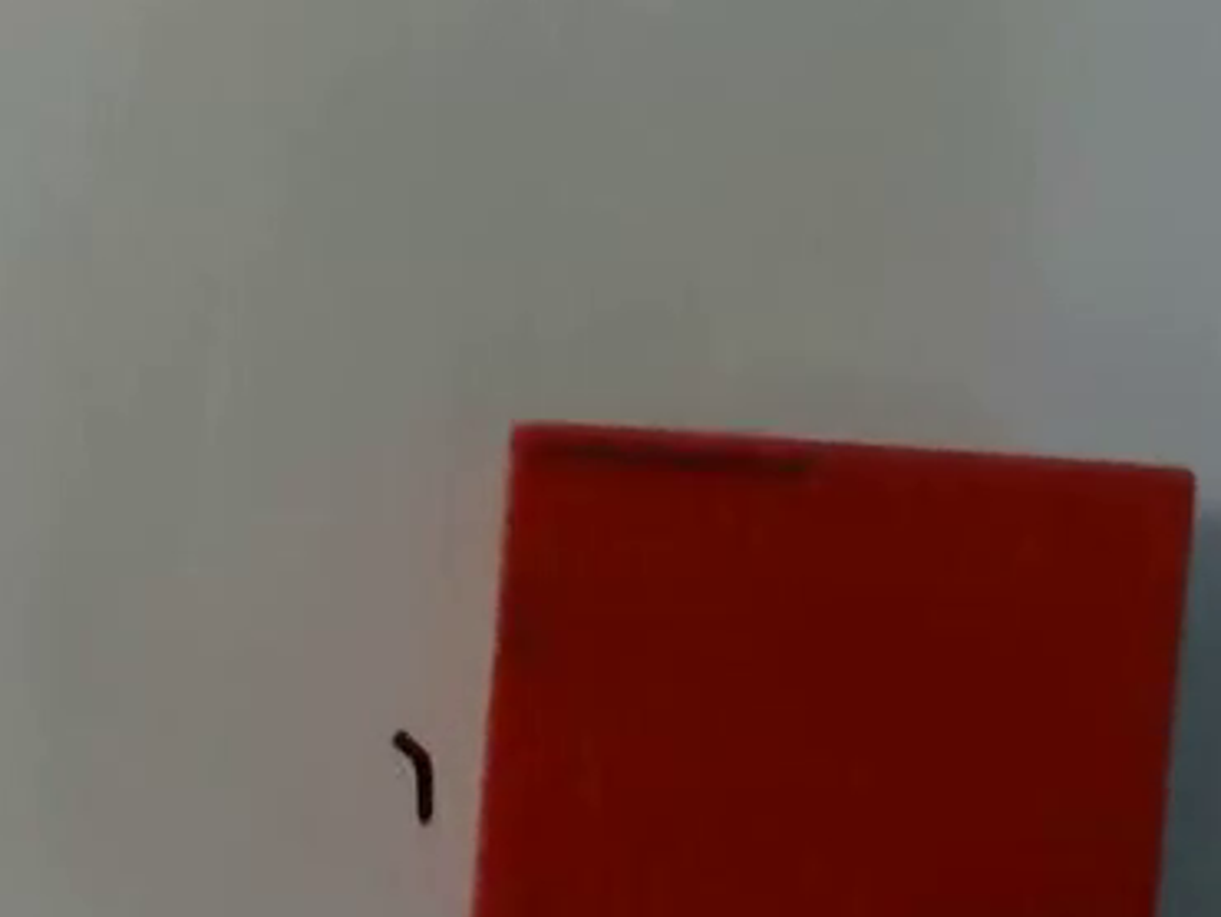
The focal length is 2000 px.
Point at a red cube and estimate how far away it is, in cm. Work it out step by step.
Position in the image: (833, 704)
Edges: (489, 750), (1163, 809)
Span in the image = √((1163 - 489)² + (809 - 750)²) = 677 px
Actual span ≈ 4.7 cm
Depth = focal length · actual span / span in the image = 2000 · 4.7 / 677 = 13.9 cm
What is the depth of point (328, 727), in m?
0.20
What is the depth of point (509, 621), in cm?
14.4
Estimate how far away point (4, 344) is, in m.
0.20
